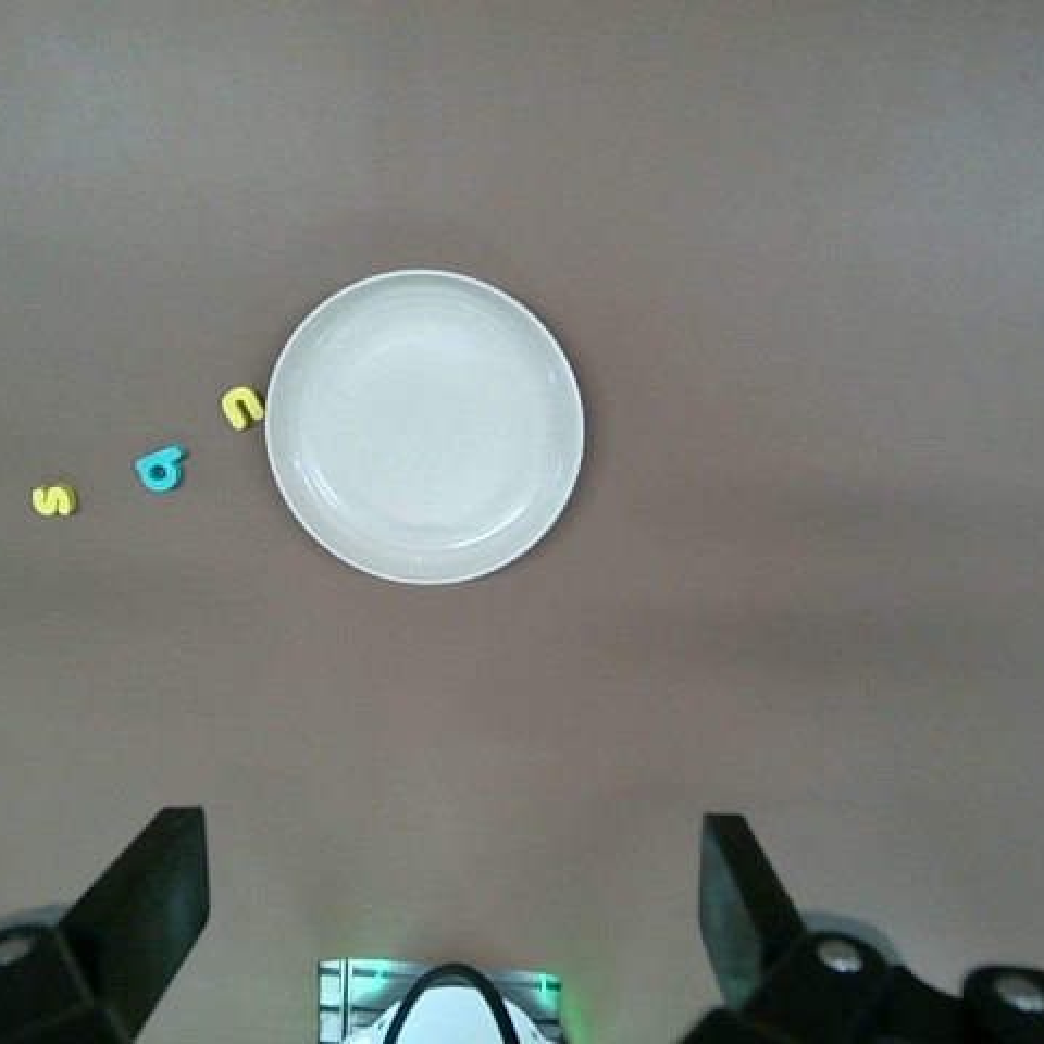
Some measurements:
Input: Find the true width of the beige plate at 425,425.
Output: 20.2 centimeters wide.
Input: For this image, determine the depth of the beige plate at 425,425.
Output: About 54.5 centimeters from the camera.
